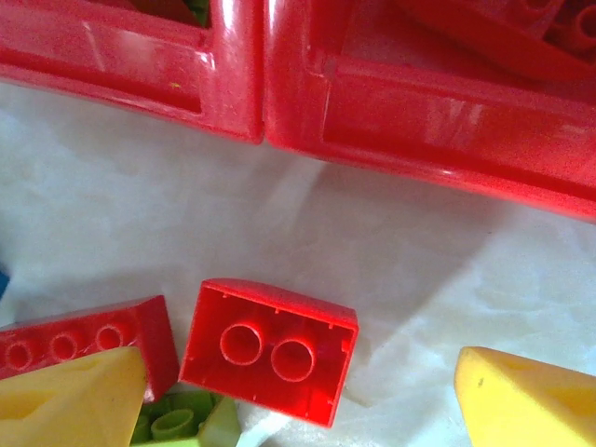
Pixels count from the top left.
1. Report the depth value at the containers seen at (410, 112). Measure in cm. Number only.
8.2
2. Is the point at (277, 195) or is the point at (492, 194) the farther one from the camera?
point at (277, 195)
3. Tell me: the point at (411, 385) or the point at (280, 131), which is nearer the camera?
point at (280, 131)
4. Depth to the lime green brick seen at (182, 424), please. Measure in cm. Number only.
11.5
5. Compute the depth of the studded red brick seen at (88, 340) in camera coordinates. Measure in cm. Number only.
11.7
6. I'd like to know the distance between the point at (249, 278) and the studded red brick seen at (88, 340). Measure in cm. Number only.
5.5
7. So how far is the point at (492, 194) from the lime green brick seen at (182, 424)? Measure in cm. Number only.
11.4
